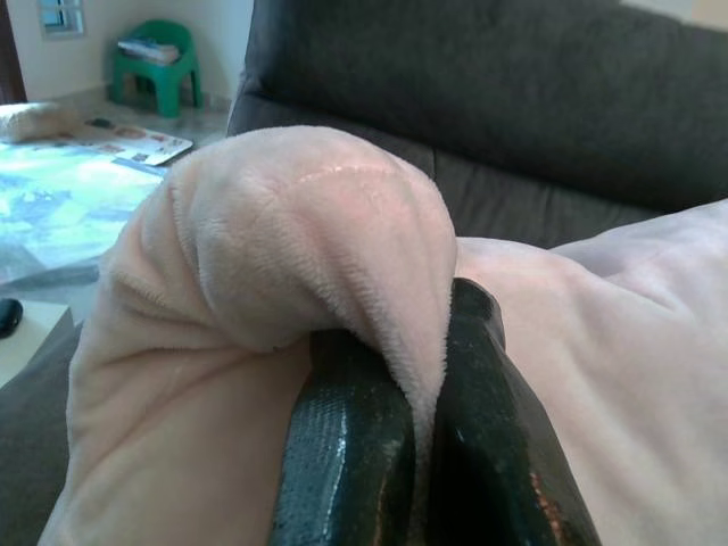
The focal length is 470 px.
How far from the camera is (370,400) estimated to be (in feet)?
0.186

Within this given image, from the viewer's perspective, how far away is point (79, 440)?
4.11 inches

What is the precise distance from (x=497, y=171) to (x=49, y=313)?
2.520 feet

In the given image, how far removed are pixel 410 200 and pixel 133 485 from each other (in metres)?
0.087

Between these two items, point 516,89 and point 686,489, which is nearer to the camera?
point 686,489

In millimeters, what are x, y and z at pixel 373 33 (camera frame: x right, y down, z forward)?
(8, -268, 522)

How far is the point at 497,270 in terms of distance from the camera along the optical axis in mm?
122

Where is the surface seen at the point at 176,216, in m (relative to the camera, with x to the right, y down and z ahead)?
(-0.035, -0.010, 0.084)

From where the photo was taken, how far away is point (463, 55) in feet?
1.701

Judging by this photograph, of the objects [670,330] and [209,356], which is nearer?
[209,356]

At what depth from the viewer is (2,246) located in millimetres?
1309

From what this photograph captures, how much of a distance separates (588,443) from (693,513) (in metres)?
0.027

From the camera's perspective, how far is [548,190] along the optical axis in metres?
0.586

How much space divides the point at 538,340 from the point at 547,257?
0.103ft

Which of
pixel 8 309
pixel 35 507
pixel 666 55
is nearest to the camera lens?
pixel 35 507

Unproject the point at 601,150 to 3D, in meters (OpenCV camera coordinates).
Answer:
(0.282, -0.143, 0.551)

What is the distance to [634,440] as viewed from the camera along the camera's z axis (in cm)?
10.4

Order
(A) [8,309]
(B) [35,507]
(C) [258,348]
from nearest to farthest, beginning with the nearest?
(C) [258,348] → (B) [35,507] → (A) [8,309]

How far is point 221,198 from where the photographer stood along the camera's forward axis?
0.225 ft

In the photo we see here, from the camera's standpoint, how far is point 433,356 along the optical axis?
0.061m

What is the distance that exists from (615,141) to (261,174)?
587mm

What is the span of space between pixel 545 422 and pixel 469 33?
542mm

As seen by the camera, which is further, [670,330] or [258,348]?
[670,330]
